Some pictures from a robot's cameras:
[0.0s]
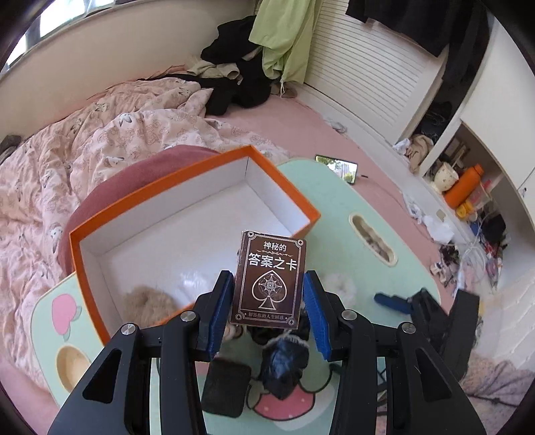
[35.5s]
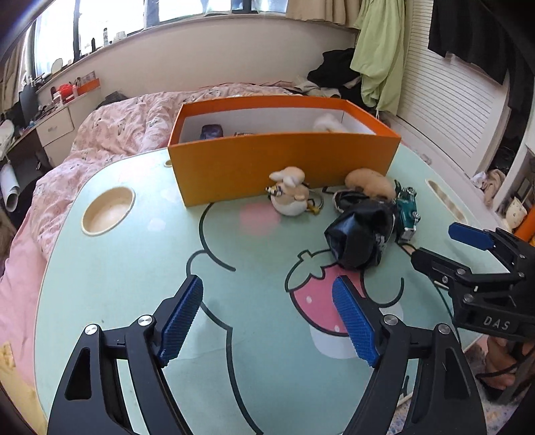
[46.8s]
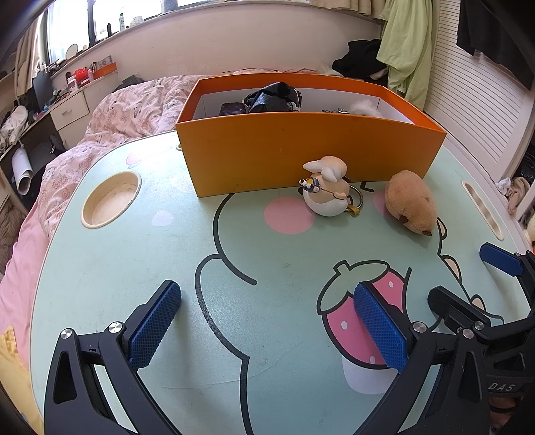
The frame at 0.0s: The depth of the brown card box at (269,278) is 0.110 meters.
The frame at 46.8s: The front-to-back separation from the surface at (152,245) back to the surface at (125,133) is 0.453 meters.
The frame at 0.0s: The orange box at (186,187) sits 0.227 meters from the camera.
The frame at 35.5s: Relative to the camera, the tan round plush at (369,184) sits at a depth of 0.178 meters.
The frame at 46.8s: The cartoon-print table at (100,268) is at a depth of 0.119 meters.
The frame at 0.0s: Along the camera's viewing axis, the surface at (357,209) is 0.312 meters out.
